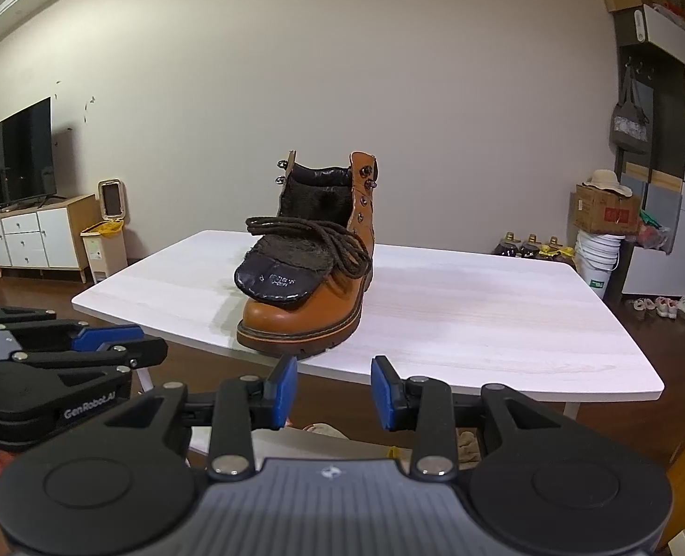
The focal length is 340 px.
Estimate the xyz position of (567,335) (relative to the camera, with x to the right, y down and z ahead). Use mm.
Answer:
(254, 64, 329)

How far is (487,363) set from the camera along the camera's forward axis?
0.965ft

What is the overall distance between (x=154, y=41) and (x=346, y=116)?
131.2 cm

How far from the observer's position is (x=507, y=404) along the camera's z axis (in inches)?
3.03

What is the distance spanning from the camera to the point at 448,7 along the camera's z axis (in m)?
1.336

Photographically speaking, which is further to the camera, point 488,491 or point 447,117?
point 447,117

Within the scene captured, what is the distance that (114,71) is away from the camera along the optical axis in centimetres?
157.9

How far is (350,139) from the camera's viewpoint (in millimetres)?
1677

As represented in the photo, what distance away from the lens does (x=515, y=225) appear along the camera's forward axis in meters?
1.740

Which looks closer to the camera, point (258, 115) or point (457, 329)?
point (457, 329)

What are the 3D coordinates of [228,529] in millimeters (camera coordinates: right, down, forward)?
(-17, 38, 41)

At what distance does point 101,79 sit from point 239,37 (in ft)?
3.441

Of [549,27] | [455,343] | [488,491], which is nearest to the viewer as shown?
[488,491]

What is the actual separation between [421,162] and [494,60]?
28.14 inches

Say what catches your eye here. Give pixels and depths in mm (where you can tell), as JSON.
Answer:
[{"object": "cardboard box", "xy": [605, 210], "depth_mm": 1447}, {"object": "dark brown lace", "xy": [336, 240]}, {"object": "white table", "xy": [472, 304], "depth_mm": 407}, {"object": "tan leather boot", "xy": [303, 308]}]

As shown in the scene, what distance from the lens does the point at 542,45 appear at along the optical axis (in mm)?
1333

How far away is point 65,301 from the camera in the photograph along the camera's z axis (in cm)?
165.9

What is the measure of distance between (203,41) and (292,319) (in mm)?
1980
